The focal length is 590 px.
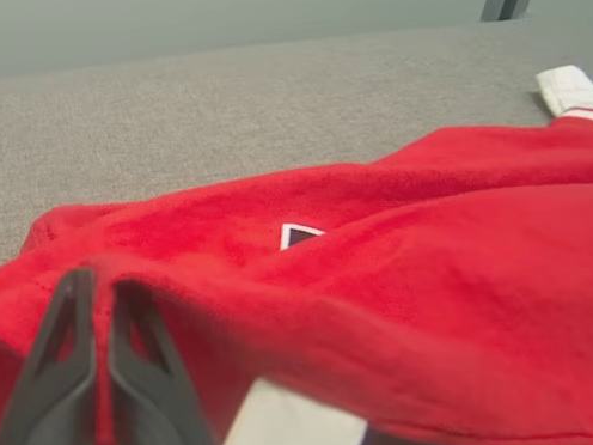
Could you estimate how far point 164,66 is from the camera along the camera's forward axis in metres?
0.39

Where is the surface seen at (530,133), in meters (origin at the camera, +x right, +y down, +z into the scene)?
(0.095, -0.038, 0.291)

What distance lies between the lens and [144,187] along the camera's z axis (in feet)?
0.88

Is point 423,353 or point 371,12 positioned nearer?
point 423,353

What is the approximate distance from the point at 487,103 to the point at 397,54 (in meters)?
0.08

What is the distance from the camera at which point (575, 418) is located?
190mm

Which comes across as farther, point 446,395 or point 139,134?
point 139,134

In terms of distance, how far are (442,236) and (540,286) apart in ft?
0.10

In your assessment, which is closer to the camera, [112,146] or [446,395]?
[446,395]

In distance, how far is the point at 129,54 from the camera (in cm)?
68.6

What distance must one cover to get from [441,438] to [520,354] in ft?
0.16

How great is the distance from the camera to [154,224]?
0.20 m

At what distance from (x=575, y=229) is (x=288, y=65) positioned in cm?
22.4

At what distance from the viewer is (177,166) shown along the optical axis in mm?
284

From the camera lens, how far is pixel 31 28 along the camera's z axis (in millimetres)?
619

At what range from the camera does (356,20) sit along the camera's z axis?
2.567ft

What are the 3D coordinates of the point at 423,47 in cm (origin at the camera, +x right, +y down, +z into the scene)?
(8.0, -11.7, 43.7)

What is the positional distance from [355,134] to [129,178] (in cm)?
11.8

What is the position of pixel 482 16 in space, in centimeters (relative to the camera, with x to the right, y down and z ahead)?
(22.5, -26.2, 85.2)

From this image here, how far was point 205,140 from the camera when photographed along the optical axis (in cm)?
30.8

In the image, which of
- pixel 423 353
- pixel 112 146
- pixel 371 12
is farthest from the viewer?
pixel 371 12

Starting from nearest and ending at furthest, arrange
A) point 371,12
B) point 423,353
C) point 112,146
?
point 423,353
point 112,146
point 371,12

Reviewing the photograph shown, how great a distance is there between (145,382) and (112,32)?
0.66m
